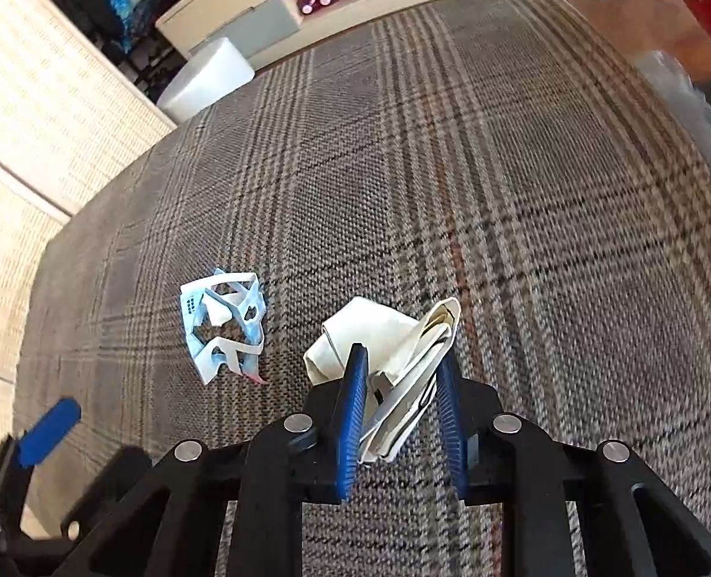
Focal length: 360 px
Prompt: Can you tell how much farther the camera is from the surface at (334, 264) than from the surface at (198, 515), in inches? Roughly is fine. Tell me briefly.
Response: Roughly 5 inches.

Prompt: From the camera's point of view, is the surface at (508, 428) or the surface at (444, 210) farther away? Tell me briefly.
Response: Probably the surface at (444, 210).

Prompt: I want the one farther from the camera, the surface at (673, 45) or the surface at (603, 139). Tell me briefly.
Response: The surface at (673, 45) is further away.

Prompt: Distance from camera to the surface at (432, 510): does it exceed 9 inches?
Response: no

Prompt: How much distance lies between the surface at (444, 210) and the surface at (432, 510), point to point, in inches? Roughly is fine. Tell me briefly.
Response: Just about 5 inches.

